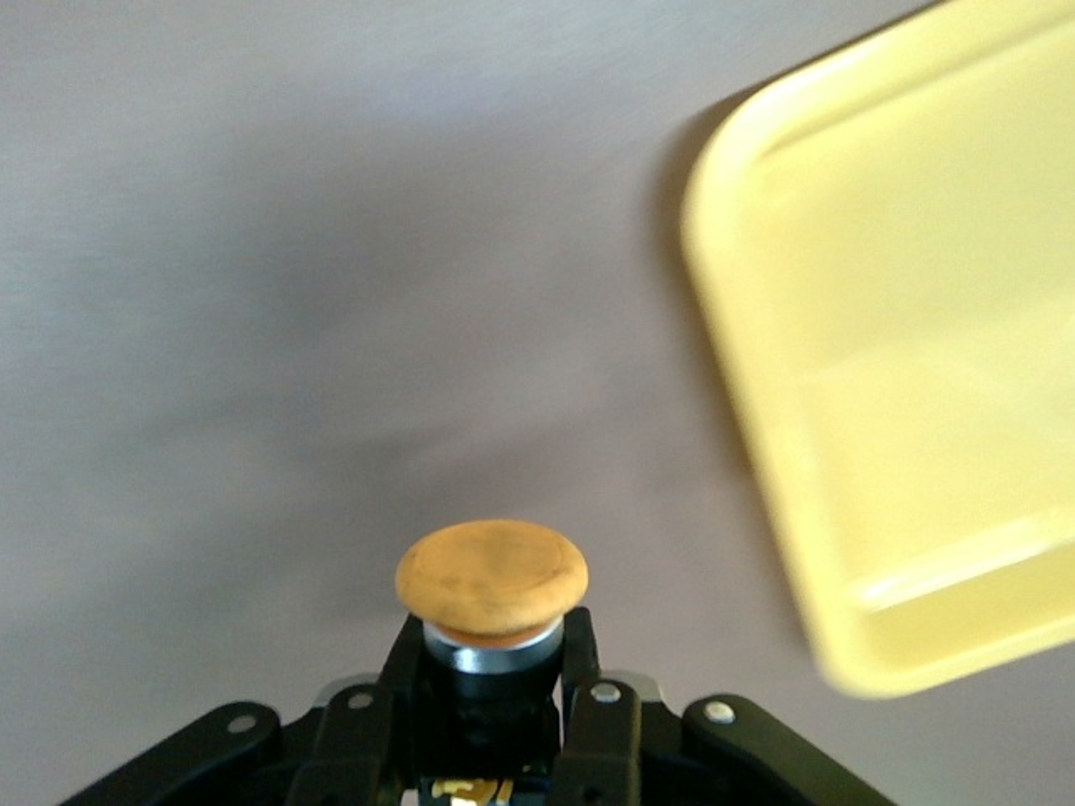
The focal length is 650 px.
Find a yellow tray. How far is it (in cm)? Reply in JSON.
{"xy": [879, 210], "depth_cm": 22.0}
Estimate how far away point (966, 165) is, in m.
0.21
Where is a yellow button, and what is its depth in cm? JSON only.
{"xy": [487, 580], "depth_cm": 12.4}
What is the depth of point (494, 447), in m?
0.25
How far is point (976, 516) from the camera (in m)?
0.28
